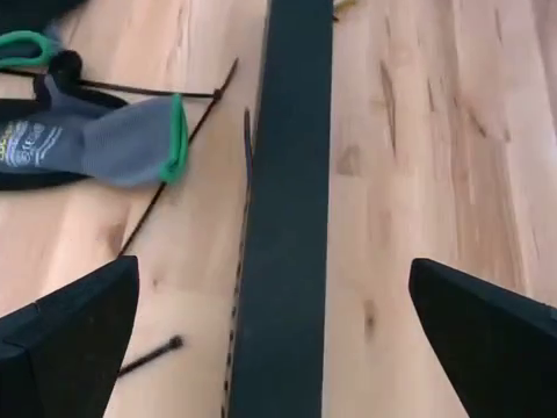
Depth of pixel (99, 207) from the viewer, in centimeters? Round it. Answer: Approx. 26 centimeters.
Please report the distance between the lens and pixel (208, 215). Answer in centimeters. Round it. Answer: Approx. 28 centimeters.
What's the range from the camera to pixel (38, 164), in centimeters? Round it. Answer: Approx. 25 centimeters.
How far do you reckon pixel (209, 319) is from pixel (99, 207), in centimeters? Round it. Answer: Approx. 11 centimeters.
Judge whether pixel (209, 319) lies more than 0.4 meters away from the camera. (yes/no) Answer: No.
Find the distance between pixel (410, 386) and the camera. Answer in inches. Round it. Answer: Approx. 10 inches.
